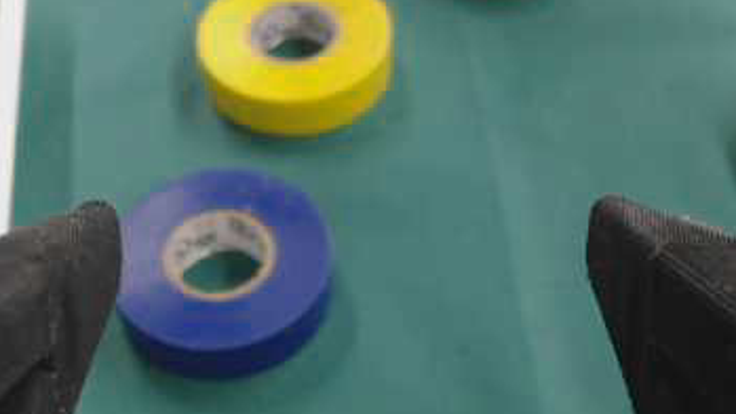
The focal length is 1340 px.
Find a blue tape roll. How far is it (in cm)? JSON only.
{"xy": [209, 334], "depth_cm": 42.7}
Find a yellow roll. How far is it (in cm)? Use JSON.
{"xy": [289, 11], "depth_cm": 53.1}
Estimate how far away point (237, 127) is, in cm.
51.0
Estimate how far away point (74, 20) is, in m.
0.554
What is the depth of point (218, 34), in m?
0.518
